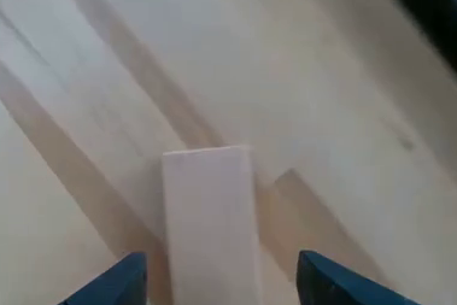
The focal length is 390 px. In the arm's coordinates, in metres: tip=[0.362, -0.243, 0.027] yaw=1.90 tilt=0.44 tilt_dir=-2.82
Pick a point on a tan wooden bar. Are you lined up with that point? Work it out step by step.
Tan wooden bar: pixel (211, 244)
Where the gripper would land: (218, 259)
Offset right in the image ≈ -0.003 m
Offset up in the image ≈ 0.006 m
Image right, in the arm's axes = (cos(yaw), sin(yaw)) = (cos(1.90), sin(1.90)) = (-0.323, 0.946)
Image up, in the arm's axes = (-sin(yaw), cos(yaw)) = (-0.946, -0.323)
Move = offset right × image right + offset up × image up = -0.003 × (-0.323, 0.946) + 0.006 × (-0.946, -0.323) = (-0.005, -0.005) m
New position = tip + move = (0.362, -0.243) + (-0.005, -0.005) = (0.357, -0.248) m
Distance to move = √((-0.005)² + (-0.005)²) = 0.007 m
Lined up (within 0.02 m)? 0.007 < 0.02, so yes
